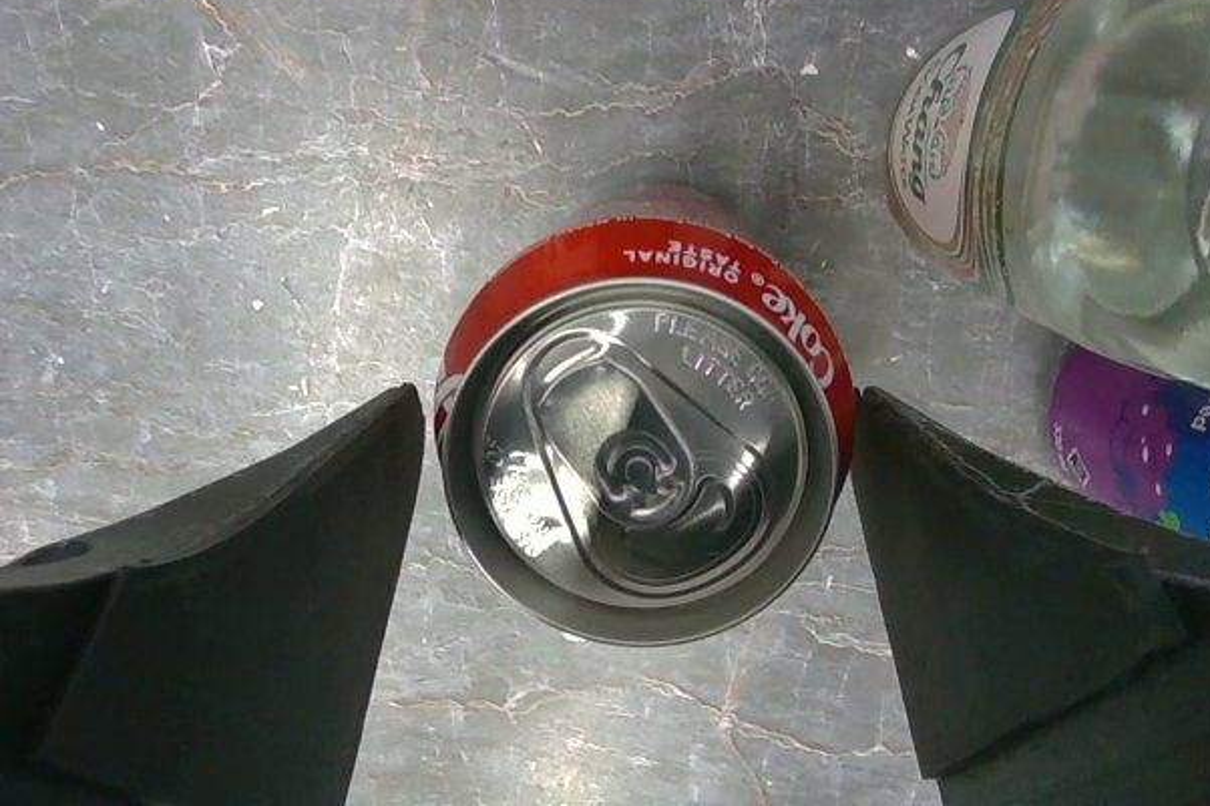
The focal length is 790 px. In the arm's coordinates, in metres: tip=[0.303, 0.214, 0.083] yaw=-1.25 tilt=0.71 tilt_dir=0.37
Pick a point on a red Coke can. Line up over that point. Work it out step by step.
Red Coke can: at (644, 455)
Spot straight below the gripper: (633, 414)
Offset right in the picture: about 0.003 m
Offset up in the picture: about 0.005 m (measured in the arm's xy plane; from this camera angle, the point appears below the landing spot)
Picture right, in the arm's axes = (cos(yaw), sin(yaw)) = (cos(-1.25), sin(-1.25)) = (0.315, -0.949)
Picture up, in the arm's axes = (-sin(yaw), cos(yaw)) = (0.949, 0.315)
Move = offset right * picture right + offset up * picture up = 0.003 * (0.315, -0.949) + 0.005 * (0.949, 0.315) = (0.006, -0.001) m
New position = tip + move = (0.303, 0.214) + (0.006, -0.001) = (0.309, 0.213) m
Length of the move = sqrt(0.006^2 + (-0.001)^2) = 0.006 m
Lined up before moving (within 0.02 m)? 0.006 < 0.02, so yes
